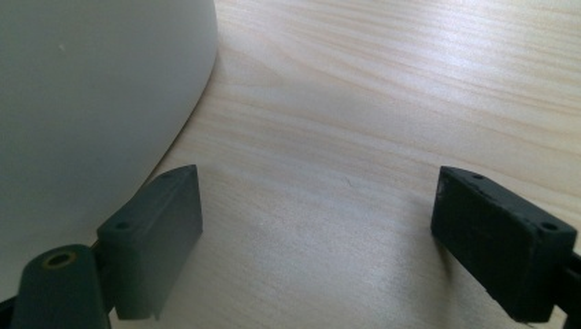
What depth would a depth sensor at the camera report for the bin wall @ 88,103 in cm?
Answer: 8.2 cm
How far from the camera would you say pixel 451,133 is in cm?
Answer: 12.4 cm
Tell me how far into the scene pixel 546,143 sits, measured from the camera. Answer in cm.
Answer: 12.2 cm
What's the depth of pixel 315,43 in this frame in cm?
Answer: 14.8 cm
